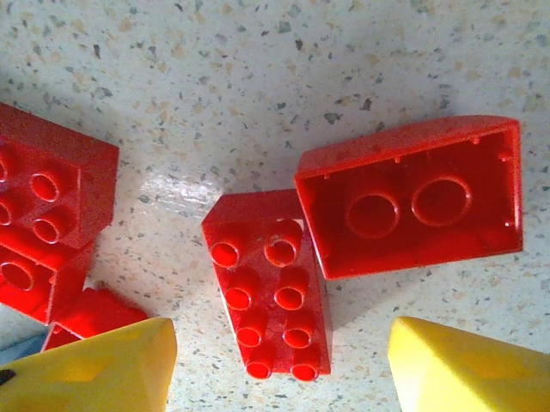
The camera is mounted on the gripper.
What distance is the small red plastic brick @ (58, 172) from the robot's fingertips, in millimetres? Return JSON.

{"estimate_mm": 79}

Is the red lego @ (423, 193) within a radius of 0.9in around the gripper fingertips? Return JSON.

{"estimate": false}

